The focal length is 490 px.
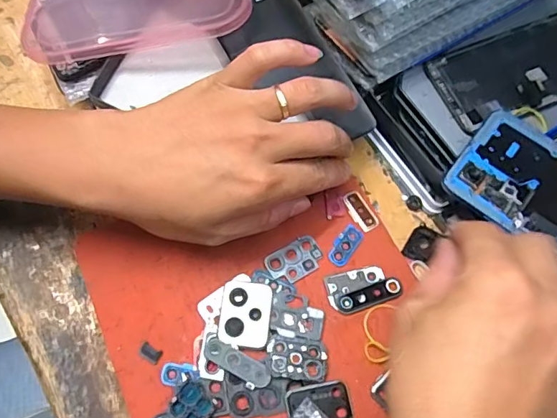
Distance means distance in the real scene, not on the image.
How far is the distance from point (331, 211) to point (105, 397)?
7.47 inches

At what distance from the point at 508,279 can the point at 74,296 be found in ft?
0.832

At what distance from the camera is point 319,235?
1.117 feet

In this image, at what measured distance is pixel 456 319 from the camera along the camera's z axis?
0.225 metres

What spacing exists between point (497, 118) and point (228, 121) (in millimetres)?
184

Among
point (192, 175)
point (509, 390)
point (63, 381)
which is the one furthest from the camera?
point (63, 381)

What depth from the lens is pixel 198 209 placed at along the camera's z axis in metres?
0.270

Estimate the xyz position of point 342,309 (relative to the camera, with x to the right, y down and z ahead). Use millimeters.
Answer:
(41, 64, 321)

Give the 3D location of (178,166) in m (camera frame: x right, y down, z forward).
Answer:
(-0.055, -0.023, 0.262)

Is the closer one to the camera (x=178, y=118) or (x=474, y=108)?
(x=178, y=118)

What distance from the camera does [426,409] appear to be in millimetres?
220

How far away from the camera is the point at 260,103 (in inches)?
10.86

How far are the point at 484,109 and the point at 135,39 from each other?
0.249 metres

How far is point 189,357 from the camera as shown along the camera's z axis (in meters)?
0.303

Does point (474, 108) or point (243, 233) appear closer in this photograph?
point (243, 233)

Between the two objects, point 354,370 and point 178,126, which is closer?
point 178,126

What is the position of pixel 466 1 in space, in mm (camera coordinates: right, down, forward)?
(133, -147, 355)

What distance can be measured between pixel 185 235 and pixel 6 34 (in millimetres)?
259

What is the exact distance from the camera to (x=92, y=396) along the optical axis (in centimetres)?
29.3

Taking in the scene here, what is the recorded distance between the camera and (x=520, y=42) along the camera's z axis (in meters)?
0.374

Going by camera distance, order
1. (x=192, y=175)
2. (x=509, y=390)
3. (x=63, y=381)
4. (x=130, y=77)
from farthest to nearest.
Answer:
(x=130, y=77)
(x=63, y=381)
(x=192, y=175)
(x=509, y=390)

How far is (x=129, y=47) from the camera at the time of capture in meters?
0.333

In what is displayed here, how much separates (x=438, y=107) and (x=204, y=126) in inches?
7.13
